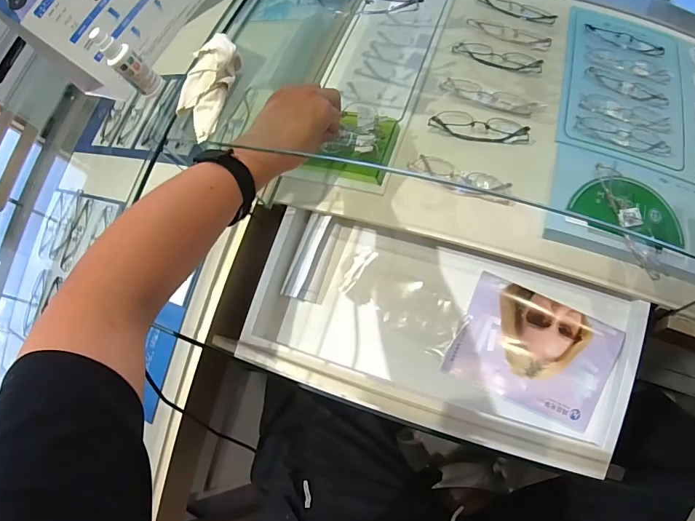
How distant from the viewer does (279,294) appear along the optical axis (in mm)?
636

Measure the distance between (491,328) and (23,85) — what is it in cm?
224.7

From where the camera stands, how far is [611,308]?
19.99 inches

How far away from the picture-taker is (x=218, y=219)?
385mm

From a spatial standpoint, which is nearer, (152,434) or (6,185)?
(152,434)

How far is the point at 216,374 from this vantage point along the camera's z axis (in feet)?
2.042

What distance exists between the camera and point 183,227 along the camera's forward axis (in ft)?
1.110

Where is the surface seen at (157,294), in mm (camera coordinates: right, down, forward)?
(-143, 22, 315)

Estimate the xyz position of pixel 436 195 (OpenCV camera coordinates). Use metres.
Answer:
(0.113, -0.084, 0.562)

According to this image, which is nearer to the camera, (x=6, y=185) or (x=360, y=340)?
(x=360, y=340)

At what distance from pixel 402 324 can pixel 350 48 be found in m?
0.451

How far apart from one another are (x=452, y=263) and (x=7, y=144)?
8.771ft

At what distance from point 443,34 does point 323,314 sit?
0.479 metres

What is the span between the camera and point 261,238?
635 mm

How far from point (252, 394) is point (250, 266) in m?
0.268

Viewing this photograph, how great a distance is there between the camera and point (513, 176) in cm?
54.1

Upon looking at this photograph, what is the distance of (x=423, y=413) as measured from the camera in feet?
1.678

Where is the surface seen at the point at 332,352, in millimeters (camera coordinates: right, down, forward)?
(-20, 126, 603)

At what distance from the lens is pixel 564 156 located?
0.518m

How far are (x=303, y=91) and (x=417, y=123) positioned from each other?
0.184m

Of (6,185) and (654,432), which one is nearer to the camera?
(654,432)
